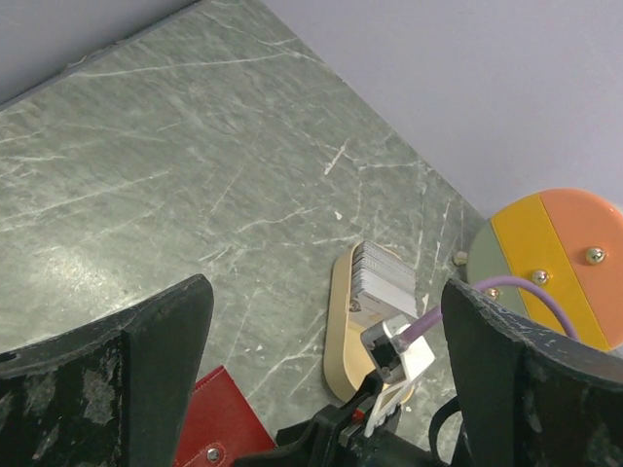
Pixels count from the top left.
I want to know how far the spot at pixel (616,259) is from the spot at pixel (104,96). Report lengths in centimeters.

61.3

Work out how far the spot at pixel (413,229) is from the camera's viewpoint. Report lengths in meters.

0.660

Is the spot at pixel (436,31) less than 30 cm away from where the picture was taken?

no

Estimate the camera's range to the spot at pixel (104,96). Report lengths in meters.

0.453

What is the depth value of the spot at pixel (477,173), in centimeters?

75.8

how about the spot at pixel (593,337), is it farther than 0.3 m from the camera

yes

